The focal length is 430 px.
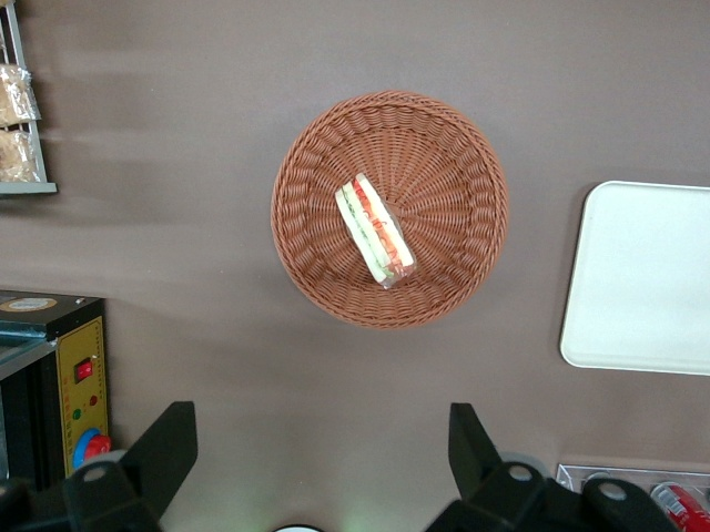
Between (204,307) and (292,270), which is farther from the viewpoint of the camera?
(204,307)

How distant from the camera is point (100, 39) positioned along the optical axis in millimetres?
547

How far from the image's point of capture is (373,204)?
51.2cm

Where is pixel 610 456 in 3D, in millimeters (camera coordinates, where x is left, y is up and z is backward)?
(-391, -285, -660)

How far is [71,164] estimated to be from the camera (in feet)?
1.907

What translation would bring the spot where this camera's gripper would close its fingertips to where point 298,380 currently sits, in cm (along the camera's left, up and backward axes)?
(7.6, -11.0, -47.9)

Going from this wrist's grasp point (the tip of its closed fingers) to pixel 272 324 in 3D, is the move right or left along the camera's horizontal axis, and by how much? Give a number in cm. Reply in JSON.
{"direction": "left", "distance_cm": 11.2}

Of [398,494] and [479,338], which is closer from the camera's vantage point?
[479,338]

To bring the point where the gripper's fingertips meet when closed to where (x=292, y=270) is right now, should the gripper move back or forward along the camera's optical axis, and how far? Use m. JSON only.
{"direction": "forward", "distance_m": 0.389}

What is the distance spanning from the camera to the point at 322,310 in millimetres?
619

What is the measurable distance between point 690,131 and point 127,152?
0.745 meters

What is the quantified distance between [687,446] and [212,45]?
35.09 inches

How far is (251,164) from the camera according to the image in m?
0.577

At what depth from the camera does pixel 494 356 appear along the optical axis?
629 millimetres

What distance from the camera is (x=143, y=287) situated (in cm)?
61.7

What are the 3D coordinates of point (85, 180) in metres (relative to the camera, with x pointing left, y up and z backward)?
(0.372, 0.126, -0.585)

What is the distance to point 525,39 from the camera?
1.767ft

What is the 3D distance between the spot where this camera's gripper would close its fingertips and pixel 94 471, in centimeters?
7.9

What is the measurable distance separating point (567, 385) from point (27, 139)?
2.663ft

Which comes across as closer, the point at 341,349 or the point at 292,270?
the point at 292,270

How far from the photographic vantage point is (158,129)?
56.9 centimetres

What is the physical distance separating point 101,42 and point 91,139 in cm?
12.2

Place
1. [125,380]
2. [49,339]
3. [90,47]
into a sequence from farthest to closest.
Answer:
[125,380]
[90,47]
[49,339]

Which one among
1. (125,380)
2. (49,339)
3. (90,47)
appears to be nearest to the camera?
(49,339)

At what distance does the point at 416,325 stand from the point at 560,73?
37.2 centimetres

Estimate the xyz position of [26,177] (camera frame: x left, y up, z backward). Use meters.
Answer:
(0.427, 0.121, -0.551)

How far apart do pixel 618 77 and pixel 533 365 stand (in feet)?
1.322
